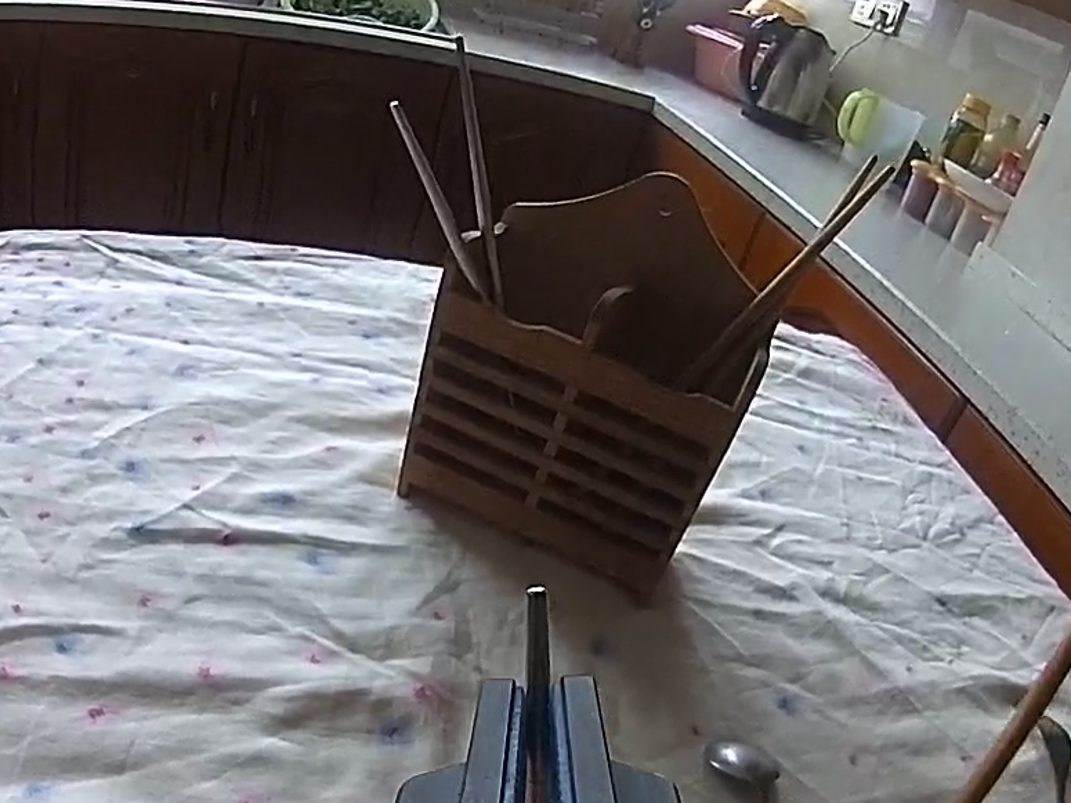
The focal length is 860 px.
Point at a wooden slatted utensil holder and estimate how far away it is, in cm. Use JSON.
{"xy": [549, 429], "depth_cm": 38.9}
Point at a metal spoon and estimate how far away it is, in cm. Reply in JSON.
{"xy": [748, 764], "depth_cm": 35.0}
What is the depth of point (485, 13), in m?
1.625
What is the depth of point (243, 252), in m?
0.589
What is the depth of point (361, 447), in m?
0.454
